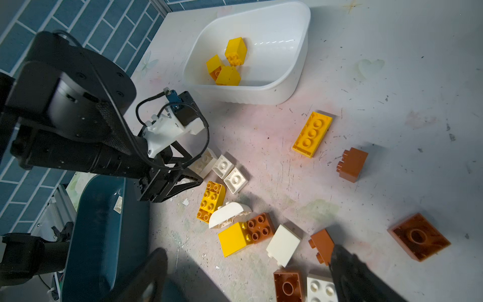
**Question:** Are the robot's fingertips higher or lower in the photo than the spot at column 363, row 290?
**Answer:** higher

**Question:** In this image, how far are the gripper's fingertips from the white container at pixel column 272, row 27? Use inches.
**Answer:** 15 inches

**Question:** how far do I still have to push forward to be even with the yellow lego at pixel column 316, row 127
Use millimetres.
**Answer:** 188 millimetres

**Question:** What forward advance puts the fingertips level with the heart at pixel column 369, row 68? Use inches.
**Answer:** 9 inches

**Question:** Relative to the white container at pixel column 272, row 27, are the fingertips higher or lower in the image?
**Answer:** lower

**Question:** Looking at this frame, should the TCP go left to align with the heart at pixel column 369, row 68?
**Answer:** nope

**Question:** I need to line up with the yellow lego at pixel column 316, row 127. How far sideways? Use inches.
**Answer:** right by 4 inches

